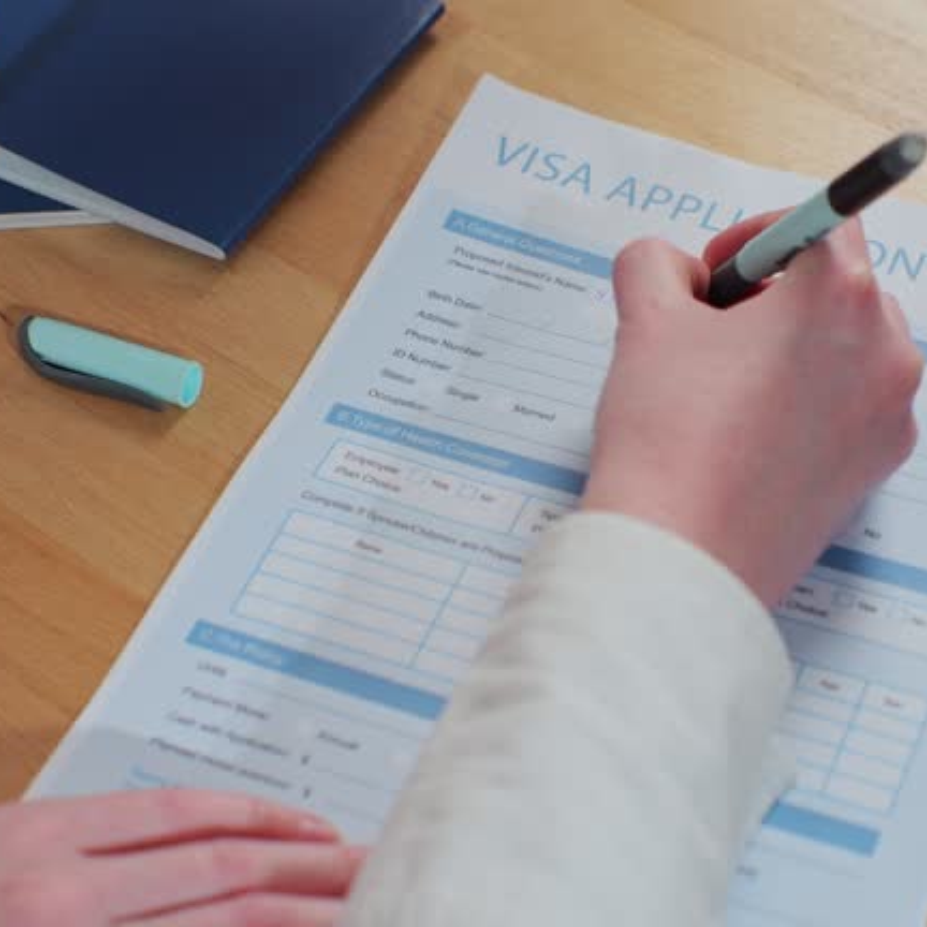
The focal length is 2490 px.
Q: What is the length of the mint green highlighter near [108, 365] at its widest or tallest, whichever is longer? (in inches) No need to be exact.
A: 2
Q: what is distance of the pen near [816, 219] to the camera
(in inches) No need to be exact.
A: 25
